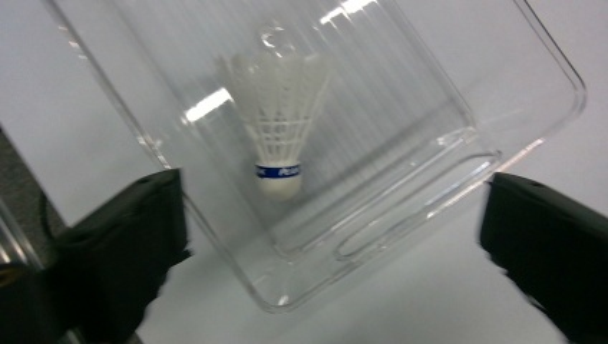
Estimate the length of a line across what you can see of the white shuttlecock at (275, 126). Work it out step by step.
Real span ≈ 9.1 cm
Endpoints: (275, 55), (275, 199)
Apparent span = 199 − 55 = 144 px
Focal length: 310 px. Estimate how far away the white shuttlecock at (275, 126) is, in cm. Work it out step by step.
Distance = focal length × real span ÷ apparent span = 310 × 9.1 ÷ 144 = 19.6 cm
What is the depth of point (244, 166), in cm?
19.9
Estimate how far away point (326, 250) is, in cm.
19.9
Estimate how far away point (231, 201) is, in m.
0.199
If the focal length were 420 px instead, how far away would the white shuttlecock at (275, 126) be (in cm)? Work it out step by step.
Distance = focal length × real span ÷ apparent span = 420 × 9.1 ÷ 144 = 26.5 cm
